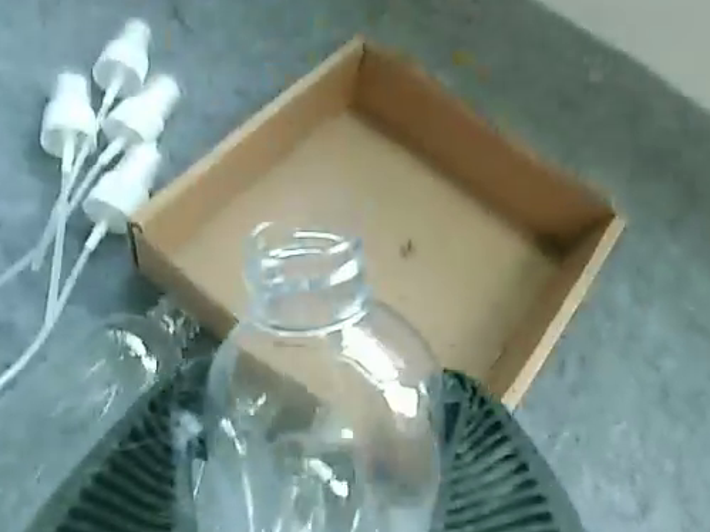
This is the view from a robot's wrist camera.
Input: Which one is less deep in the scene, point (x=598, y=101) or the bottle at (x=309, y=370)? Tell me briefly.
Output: The bottle at (x=309, y=370) is closest.
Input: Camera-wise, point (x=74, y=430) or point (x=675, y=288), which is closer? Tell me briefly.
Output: Point (x=74, y=430) sits closer.
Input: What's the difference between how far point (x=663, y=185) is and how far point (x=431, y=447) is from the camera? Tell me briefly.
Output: Something like 25.5cm.
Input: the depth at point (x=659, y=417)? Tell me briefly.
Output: I'd say 28.8cm.
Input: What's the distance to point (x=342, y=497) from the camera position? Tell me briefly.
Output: 10.6cm from the camera.
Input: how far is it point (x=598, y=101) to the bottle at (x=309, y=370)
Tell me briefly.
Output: Roughly 33.8cm.
